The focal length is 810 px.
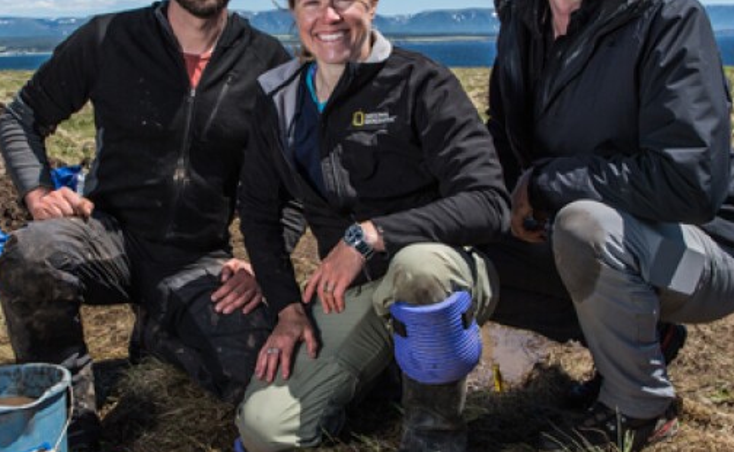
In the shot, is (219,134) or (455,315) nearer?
(455,315)

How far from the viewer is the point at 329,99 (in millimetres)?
3194

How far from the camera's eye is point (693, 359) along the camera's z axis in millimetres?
4211

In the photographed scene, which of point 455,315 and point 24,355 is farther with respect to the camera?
point 24,355

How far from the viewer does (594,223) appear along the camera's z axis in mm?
2975

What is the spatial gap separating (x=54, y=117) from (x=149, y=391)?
1.53m

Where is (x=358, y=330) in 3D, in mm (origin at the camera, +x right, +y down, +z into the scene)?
(-36, 421, 3279)

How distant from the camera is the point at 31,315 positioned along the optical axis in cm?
346

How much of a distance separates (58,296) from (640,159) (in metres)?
2.45

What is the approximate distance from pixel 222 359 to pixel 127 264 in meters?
0.75

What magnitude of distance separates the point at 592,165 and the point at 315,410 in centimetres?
143

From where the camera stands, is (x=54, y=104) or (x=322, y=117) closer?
(x=322, y=117)

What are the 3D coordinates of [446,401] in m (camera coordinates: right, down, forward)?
(0.28, 0.64, 2.96)

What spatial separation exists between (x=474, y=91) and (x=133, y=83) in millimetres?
21656

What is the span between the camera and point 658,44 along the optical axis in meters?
2.97

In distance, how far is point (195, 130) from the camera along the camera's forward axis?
12.8ft

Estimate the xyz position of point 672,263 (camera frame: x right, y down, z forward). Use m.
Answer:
(1.10, 0.13, 3.03)

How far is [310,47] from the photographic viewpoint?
3221 millimetres

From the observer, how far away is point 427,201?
3.31m

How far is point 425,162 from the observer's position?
3.19 m

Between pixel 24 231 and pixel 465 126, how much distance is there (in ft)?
6.59
